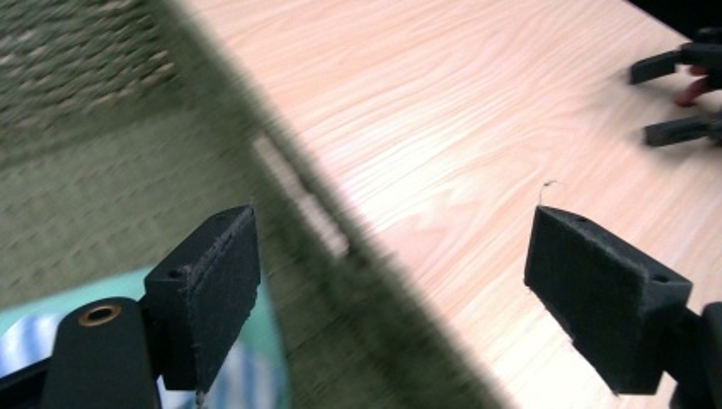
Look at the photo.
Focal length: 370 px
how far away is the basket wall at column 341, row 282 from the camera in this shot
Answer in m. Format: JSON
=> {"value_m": 0.185}
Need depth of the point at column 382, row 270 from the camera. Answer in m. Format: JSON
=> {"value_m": 0.131}
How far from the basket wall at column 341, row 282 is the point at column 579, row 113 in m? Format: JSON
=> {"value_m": 0.314}
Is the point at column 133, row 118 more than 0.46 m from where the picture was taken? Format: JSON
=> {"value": false}
